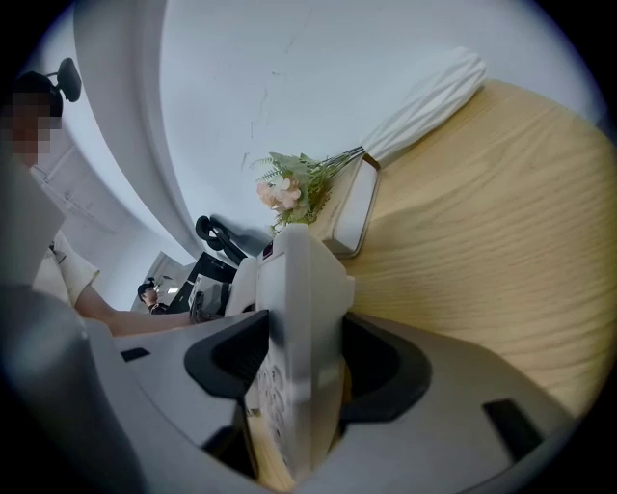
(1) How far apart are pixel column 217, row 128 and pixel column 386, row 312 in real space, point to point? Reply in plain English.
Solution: About 0.499 m.
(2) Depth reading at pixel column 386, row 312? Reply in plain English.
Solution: I'd say 0.105 m.
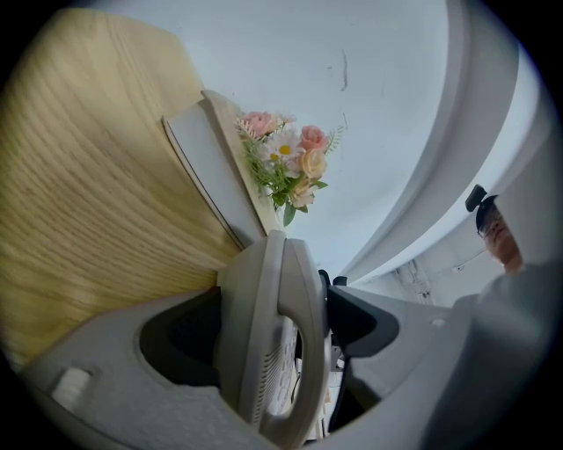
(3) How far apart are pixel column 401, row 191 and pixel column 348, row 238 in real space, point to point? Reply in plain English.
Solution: About 0.390 m.
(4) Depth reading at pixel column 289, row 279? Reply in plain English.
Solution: I'd say 0.074 m.
